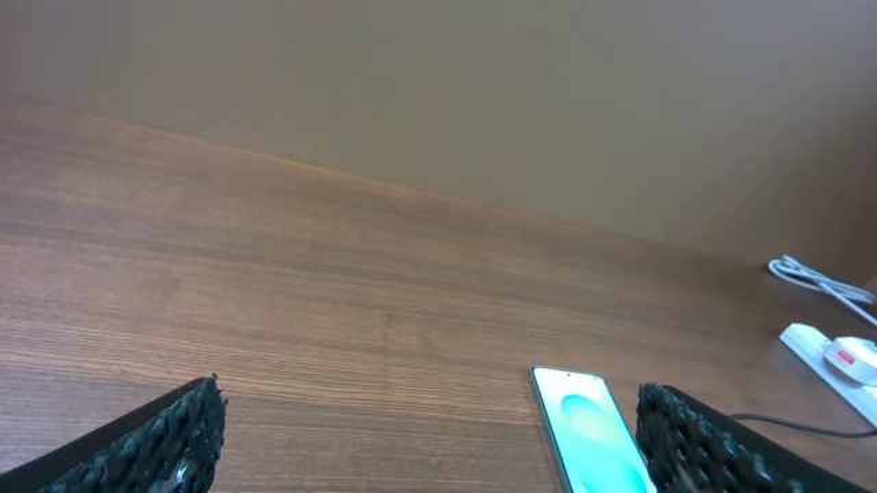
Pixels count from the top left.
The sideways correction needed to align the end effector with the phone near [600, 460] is 113 mm to the right.
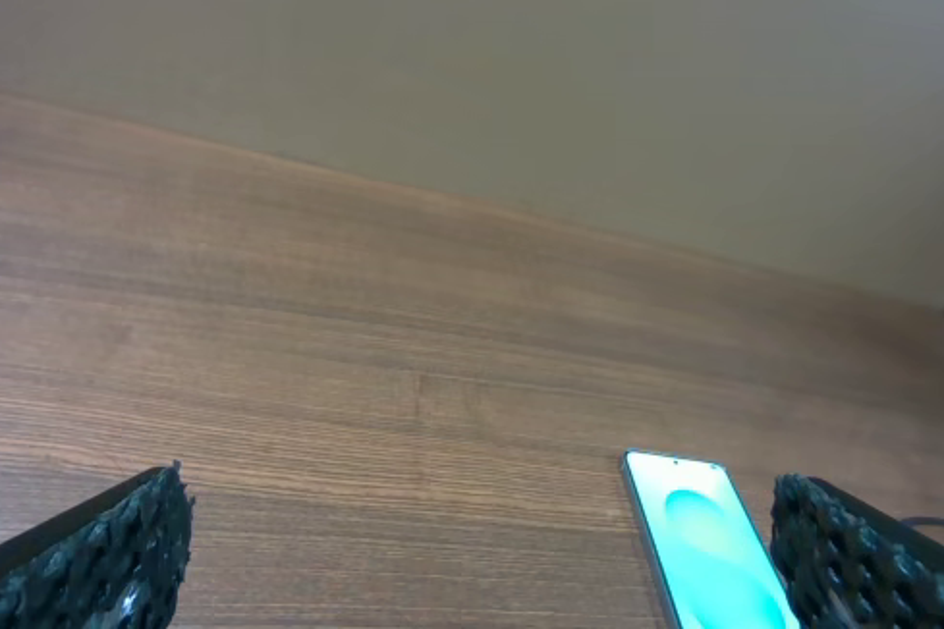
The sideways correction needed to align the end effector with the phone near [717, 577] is 112 mm to the right.
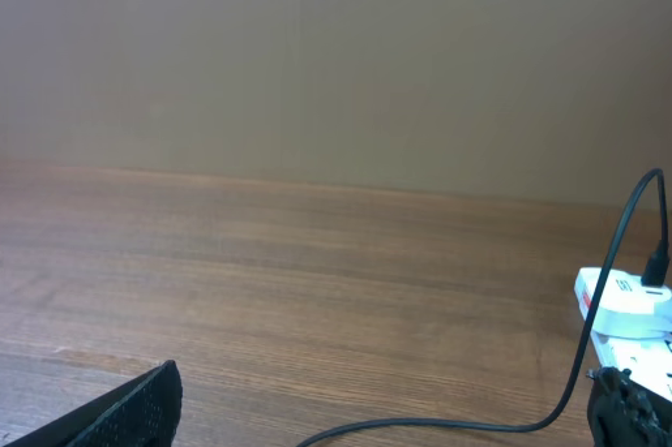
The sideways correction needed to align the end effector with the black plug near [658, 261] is 205 mm to the right.
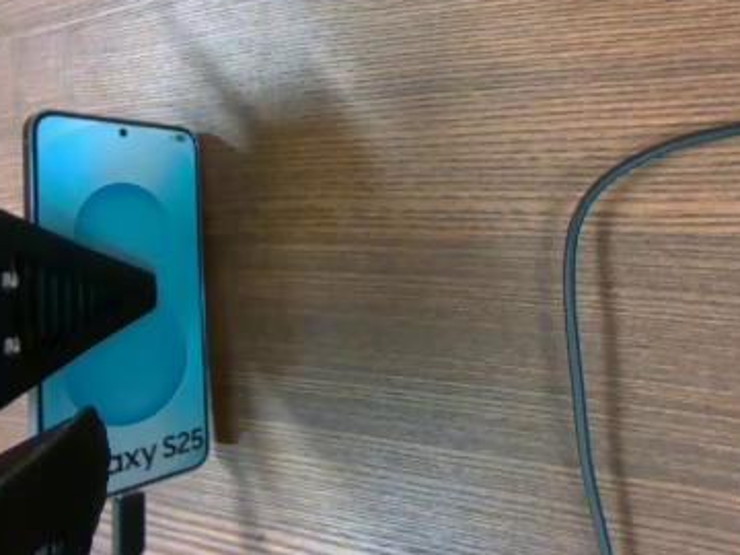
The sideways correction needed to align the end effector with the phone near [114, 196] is 117 mm to the left.
